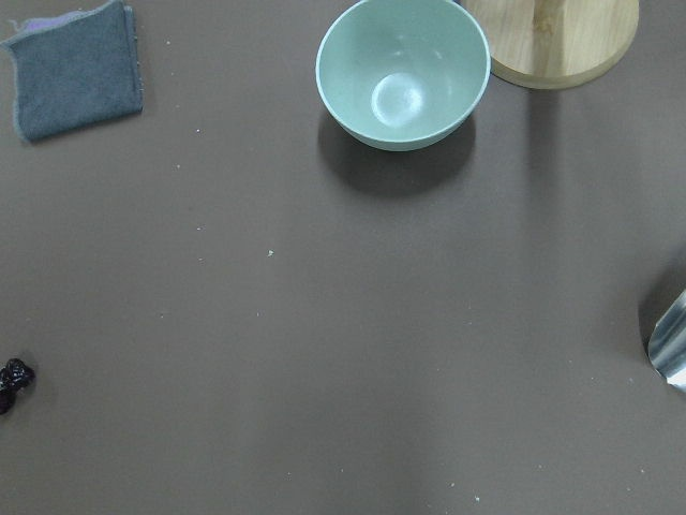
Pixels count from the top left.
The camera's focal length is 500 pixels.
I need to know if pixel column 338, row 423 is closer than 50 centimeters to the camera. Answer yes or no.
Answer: yes
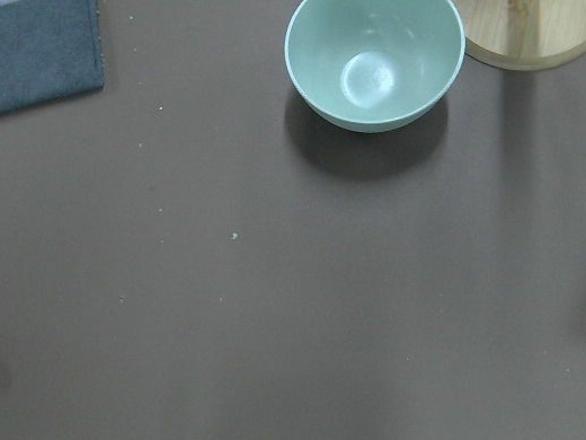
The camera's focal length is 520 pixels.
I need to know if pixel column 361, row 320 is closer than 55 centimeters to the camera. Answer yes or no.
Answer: yes
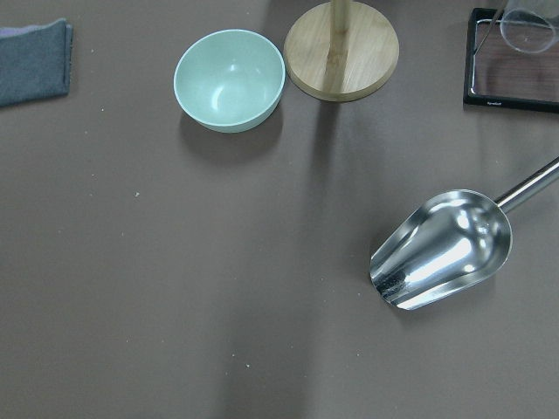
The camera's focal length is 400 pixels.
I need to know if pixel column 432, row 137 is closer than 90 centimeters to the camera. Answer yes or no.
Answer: yes
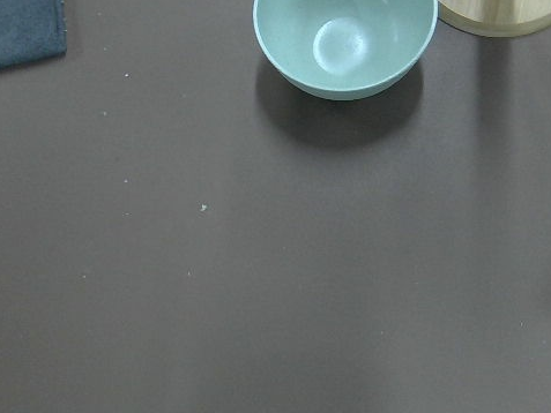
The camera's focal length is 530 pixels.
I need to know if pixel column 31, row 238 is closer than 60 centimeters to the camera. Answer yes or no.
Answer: yes
